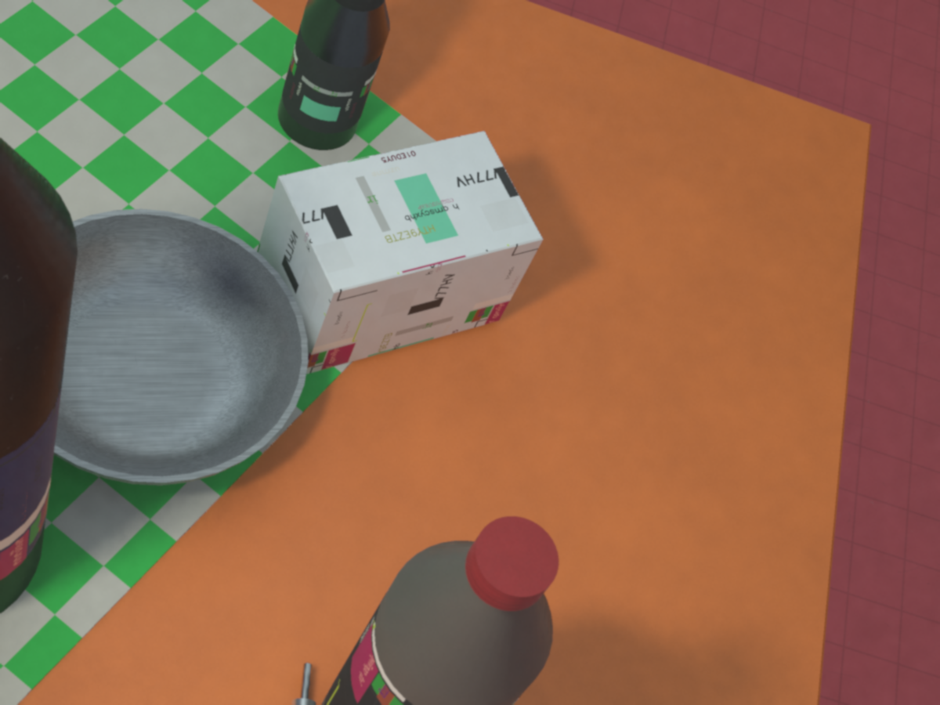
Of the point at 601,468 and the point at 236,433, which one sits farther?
the point at 601,468

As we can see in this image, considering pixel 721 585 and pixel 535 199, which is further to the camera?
pixel 535 199

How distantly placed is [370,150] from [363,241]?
0.461 feet

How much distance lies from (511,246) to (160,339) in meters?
0.175

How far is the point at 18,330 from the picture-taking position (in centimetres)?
50.8

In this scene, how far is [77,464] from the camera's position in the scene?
2.324ft

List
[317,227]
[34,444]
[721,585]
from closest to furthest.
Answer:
[34,444], [317,227], [721,585]

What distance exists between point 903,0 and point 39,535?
5.483 feet

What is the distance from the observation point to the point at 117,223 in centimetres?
78.2

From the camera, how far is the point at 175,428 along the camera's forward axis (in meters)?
0.765

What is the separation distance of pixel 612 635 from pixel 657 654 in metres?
0.023

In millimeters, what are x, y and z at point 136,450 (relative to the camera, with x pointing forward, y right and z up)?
(753, -154, -45)

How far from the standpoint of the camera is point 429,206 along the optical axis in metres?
0.777

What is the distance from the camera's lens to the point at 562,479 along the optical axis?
814mm

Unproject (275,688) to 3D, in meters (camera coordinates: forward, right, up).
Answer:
(0.720, -0.086, -0.149)

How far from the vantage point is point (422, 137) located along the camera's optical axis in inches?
35.39

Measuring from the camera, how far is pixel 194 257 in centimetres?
79.7
